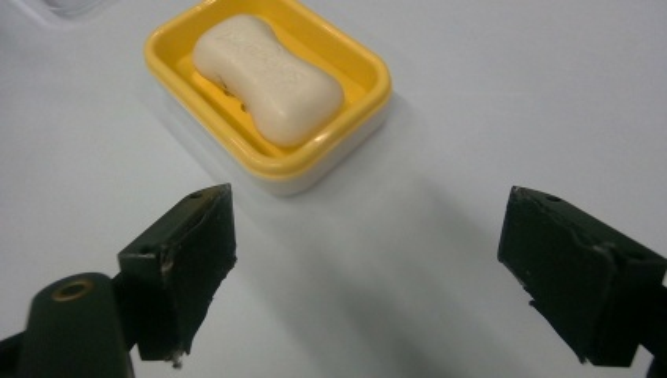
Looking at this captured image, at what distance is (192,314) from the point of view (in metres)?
0.07

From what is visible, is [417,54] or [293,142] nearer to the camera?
[293,142]

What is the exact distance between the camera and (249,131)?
19.2 centimetres

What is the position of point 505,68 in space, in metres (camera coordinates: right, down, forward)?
(0.119, -0.083, 0.232)

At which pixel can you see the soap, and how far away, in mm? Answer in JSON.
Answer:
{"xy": [269, 74], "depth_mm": 175}

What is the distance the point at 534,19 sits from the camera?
253 mm

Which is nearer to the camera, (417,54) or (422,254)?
(422,254)

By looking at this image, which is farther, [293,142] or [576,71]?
[576,71]

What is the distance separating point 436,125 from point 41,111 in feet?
0.84

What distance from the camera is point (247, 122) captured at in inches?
7.68

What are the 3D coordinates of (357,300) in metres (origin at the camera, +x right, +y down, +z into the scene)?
(0.013, 0.054, 0.168)

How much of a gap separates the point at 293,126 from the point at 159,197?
9.0cm

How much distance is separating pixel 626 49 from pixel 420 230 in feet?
0.68

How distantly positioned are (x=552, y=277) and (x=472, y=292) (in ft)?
0.33

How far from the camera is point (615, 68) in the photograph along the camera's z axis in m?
0.23

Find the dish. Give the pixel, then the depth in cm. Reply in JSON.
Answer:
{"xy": [365, 66], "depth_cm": 19.1}

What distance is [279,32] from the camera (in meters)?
0.23

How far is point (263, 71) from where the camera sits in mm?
176

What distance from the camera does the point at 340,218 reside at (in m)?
0.19
